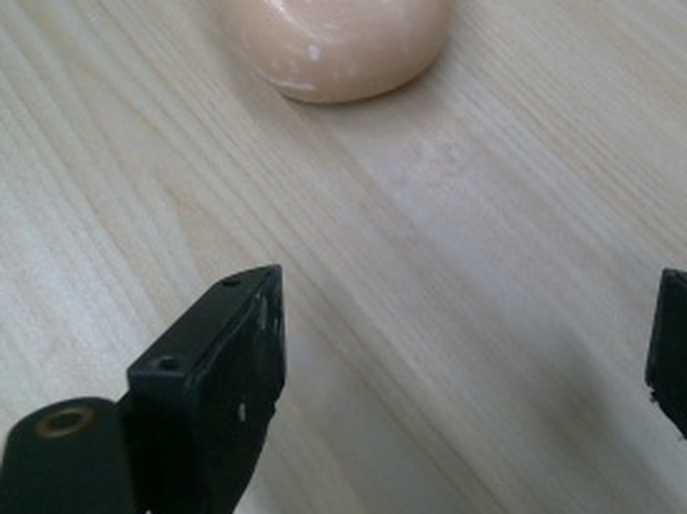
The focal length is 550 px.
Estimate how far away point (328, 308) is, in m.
0.126
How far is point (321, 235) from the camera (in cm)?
13.0
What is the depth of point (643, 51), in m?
0.149
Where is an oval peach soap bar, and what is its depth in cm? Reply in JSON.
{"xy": [336, 23], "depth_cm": 12.1}
